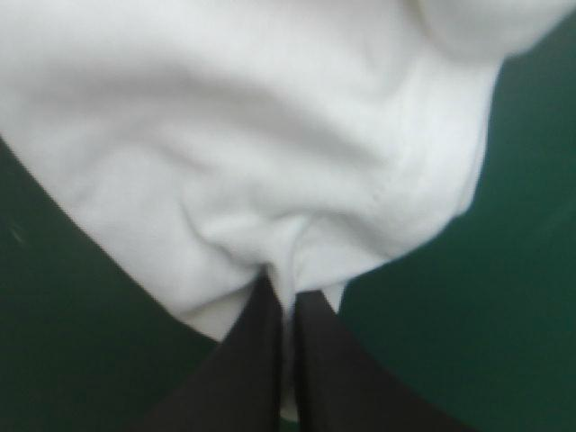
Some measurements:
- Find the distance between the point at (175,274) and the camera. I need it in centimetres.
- That's 11.2 cm.
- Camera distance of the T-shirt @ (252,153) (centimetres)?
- Roughly 10.1 cm.
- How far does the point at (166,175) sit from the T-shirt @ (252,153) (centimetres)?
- I get 2.2 cm.
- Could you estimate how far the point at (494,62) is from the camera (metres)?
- About 0.098 m from the camera.
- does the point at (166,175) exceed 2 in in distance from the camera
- yes
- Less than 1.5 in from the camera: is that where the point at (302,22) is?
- no
